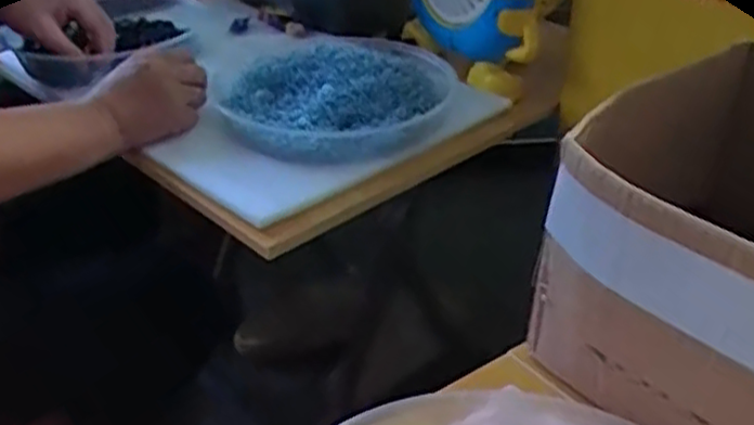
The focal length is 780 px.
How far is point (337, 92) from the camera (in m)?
0.733
